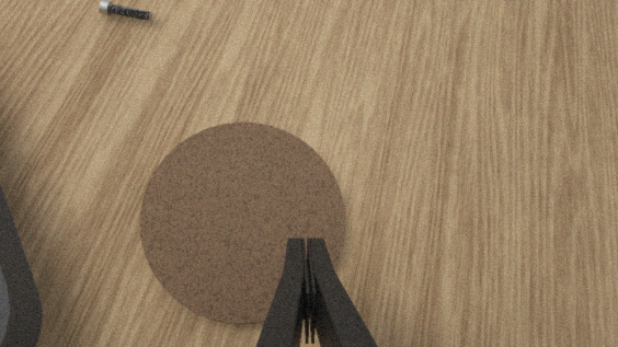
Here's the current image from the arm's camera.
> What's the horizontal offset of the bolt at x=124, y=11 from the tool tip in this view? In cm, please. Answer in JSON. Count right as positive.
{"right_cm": -10.8}
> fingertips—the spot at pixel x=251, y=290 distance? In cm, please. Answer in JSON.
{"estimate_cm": 3.7}
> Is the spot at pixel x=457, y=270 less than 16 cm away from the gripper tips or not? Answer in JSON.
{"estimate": true}
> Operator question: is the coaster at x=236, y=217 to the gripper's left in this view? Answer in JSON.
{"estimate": true}
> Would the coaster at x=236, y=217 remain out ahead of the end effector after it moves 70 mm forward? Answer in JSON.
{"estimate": false}
